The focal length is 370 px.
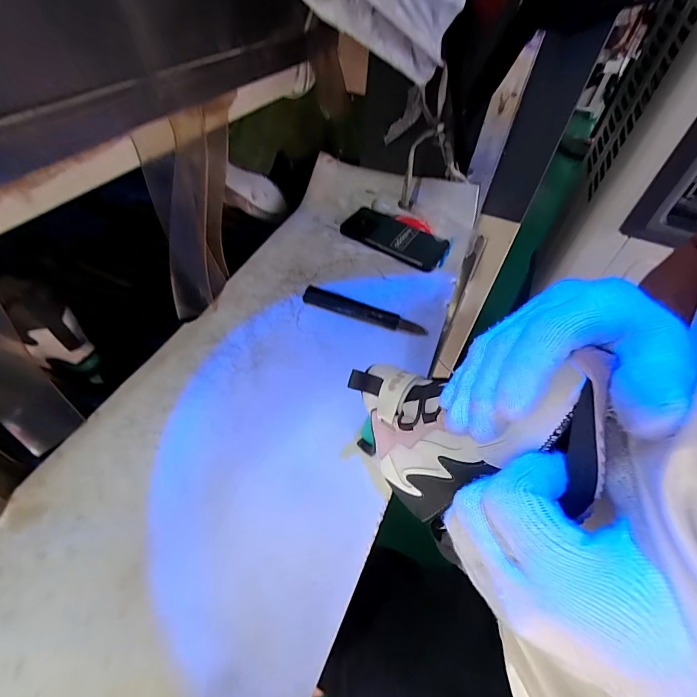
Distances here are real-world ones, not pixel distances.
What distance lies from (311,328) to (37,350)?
30.3cm

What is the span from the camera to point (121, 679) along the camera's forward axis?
0.821 ft

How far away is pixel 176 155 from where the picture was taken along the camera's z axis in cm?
36.6

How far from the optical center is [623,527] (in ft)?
0.570

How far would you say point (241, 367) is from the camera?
1.415ft

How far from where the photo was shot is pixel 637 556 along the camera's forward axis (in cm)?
16.1

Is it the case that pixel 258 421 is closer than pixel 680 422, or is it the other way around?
pixel 680 422

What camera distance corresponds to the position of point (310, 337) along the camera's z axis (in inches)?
18.60

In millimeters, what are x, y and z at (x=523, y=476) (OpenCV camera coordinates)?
(83, 61, 178)

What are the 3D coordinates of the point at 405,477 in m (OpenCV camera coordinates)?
(0.046, 0.103, 0.300)

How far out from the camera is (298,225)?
61.0 centimetres

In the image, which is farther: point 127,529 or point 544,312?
point 127,529

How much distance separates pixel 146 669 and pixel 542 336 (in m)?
0.332

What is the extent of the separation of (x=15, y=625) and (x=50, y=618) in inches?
0.92

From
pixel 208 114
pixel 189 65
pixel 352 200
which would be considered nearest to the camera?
pixel 189 65

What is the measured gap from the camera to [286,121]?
67.6cm

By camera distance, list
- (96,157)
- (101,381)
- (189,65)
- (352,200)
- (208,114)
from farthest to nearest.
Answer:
(352,200) → (101,381) → (208,114) → (189,65) → (96,157)

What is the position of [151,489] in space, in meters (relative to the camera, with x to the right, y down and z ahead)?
(-0.175, 0.125, 0.332)

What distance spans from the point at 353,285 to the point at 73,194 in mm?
333

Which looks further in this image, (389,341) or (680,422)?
(389,341)

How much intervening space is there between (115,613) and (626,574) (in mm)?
324

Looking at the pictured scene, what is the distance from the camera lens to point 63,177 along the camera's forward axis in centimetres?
28.2

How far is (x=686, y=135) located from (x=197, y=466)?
76.4 cm
